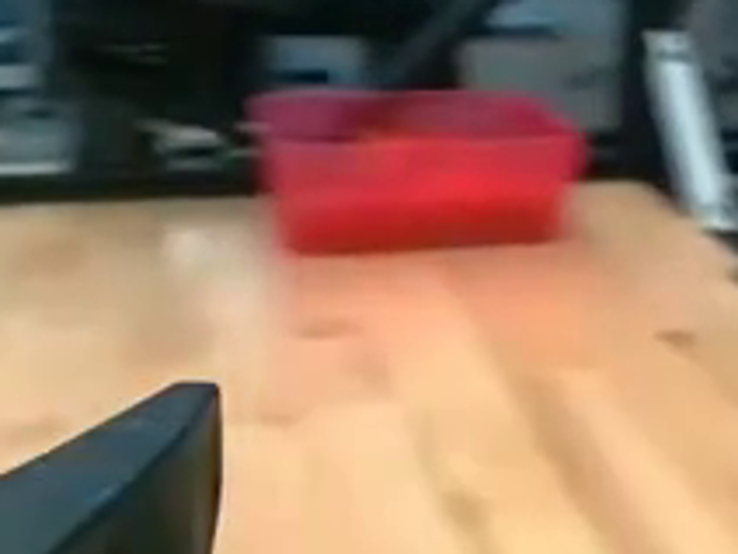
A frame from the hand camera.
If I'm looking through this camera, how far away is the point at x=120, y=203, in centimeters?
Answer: 74.5 cm
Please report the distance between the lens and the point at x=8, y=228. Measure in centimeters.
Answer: 70.1 cm
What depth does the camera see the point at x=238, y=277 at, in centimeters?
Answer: 63.3 cm
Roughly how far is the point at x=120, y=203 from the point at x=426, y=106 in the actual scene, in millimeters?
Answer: 209 mm
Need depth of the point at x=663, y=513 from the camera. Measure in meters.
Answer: 0.422 m
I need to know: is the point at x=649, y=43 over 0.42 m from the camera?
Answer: Yes
